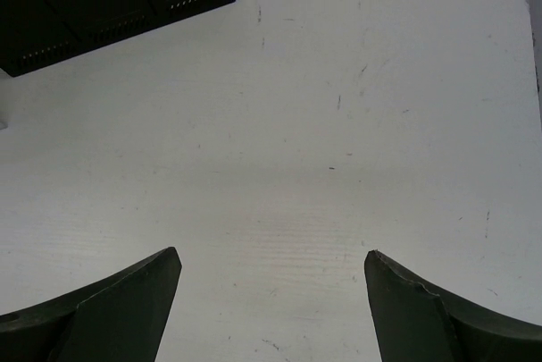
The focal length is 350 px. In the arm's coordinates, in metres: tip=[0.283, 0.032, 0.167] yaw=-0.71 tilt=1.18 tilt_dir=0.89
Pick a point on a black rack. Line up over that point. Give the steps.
Black rack: at (81, 27)
Going straight down, the gripper lands at: (290, 291)
Error right in the image ≈ -0.203 m
Error up in the image ≈ 0.249 m
Image right, in the arm's axes = (cos(yaw), sin(yaw)) = (cos(-0.71), sin(-0.71)) = (0.758, -0.652)
Image up, in the arm's axes = (-sin(yaw), cos(yaw)) = (0.652, 0.758)
Move = error right · image right + error up · image up = -0.203 · (0.758, -0.652) + 0.249 · (0.652, 0.758) = (0.008, 0.321) m
Target = tip + move = (0.283, 0.032) + (0.008, 0.321) = (0.291, 0.353) m
Length of the move = √(0.008² + 0.321²) = 0.321 m
Lined up before moving (within 0.02 m)? 0.321 ≥ 0.02, so no
